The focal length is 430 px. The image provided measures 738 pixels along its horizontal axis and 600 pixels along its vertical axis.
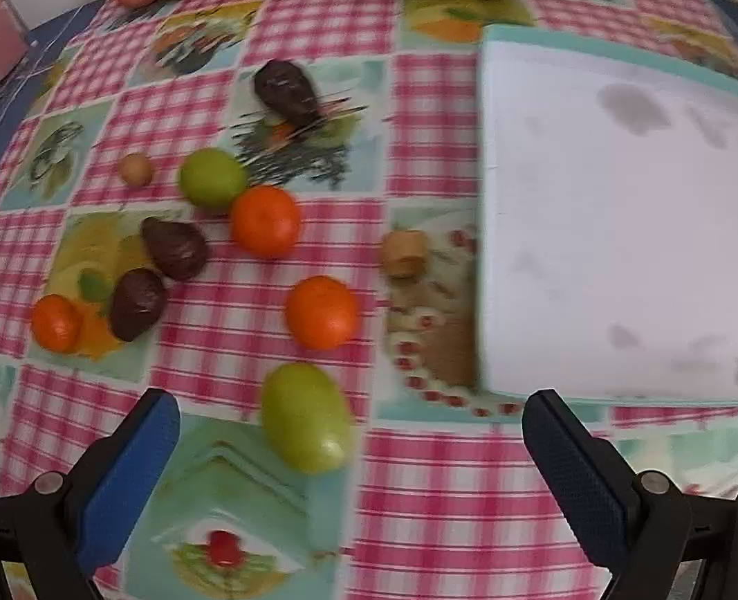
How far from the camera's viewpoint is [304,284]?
192 millimetres

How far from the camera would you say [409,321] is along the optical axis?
0.21 m

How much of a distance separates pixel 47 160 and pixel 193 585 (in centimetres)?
36.1

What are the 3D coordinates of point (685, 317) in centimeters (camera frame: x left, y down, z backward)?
(-17.4, 1.2, -18.6)

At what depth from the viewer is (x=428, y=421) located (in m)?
0.19

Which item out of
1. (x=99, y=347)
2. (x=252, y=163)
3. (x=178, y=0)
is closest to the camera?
(x=99, y=347)

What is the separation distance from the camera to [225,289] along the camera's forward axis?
22.5 cm

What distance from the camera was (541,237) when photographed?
21.0cm

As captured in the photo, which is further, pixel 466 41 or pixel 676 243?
pixel 466 41

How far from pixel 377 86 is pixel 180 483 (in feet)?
0.89

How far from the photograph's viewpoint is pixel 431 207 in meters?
0.23

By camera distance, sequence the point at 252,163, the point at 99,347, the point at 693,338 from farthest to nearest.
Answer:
the point at 252,163 → the point at 99,347 → the point at 693,338

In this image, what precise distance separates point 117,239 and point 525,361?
25.8 centimetres

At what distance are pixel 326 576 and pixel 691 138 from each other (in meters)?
0.34

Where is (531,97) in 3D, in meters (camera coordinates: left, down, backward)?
(-0.107, -0.129, -0.238)

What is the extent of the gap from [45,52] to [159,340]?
506 millimetres

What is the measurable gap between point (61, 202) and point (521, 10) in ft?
1.35

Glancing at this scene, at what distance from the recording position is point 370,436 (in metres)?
0.19

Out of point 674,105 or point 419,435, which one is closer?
point 419,435

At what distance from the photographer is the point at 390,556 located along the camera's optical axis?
16.9 cm

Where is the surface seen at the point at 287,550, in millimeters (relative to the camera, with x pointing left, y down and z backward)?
(37, 119, -174)

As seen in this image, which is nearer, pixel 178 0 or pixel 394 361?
pixel 394 361

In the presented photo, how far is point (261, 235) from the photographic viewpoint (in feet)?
0.67
